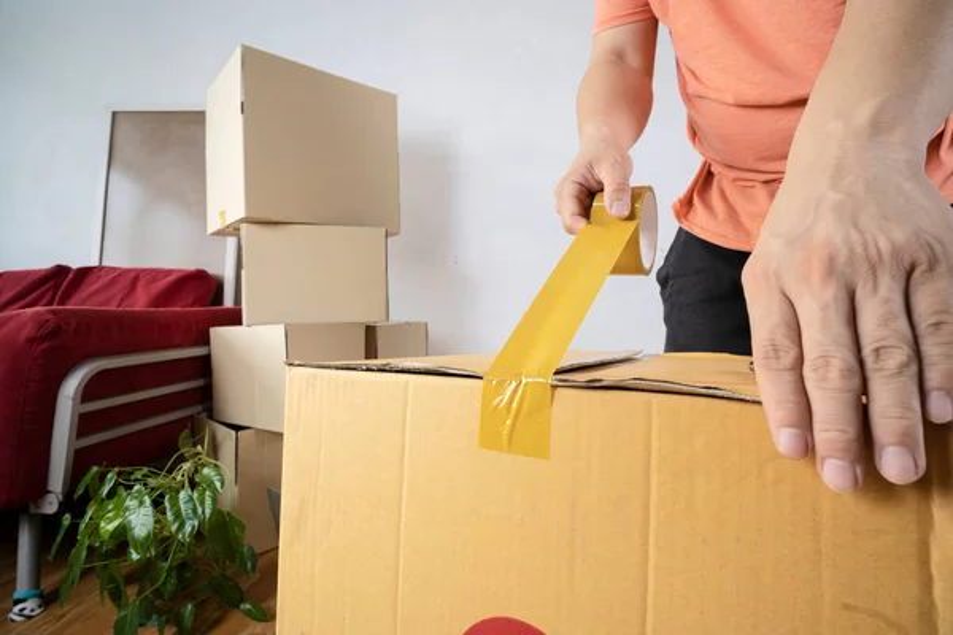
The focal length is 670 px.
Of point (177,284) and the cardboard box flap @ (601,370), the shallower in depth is the cardboard box flap @ (601,370).
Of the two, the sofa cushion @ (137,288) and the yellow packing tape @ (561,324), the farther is the sofa cushion.
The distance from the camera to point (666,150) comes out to 157 cm.
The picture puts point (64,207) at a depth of 204 cm.
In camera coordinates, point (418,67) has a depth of 180 cm.
